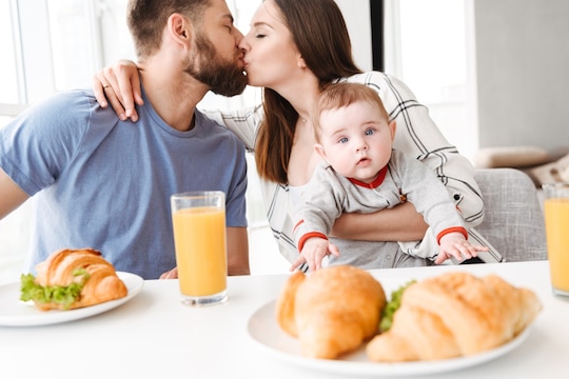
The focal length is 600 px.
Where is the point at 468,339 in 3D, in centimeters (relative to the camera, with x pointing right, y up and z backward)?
(19, -16, -63)

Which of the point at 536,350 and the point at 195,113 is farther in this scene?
the point at 195,113

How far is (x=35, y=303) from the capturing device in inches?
38.3

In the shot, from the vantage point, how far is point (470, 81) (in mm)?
6187

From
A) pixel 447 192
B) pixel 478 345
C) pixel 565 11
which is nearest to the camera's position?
pixel 478 345

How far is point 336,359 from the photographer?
688mm

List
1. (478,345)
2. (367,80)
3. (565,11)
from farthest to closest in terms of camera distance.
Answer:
(565,11), (367,80), (478,345)

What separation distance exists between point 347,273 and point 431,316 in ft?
0.42

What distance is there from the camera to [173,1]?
196 centimetres

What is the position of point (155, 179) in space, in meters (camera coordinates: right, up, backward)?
(-0.38, 0.03, -1.76)

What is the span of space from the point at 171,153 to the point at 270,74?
0.47 m

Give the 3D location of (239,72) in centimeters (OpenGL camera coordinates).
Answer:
(-15, 41, -207)

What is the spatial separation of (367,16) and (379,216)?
372 centimetres

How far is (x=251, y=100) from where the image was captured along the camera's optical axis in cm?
527

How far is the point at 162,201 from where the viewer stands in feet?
5.83

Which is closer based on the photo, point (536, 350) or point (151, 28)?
point (536, 350)

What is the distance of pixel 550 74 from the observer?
6012 millimetres

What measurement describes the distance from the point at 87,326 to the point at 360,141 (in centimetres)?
89

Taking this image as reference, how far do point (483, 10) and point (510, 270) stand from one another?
542 centimetres

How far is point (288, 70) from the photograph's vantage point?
6.70 feet

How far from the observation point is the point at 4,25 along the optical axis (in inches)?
126

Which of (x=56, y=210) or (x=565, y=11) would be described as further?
(x=565, y=11)

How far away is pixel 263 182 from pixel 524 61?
4803mm
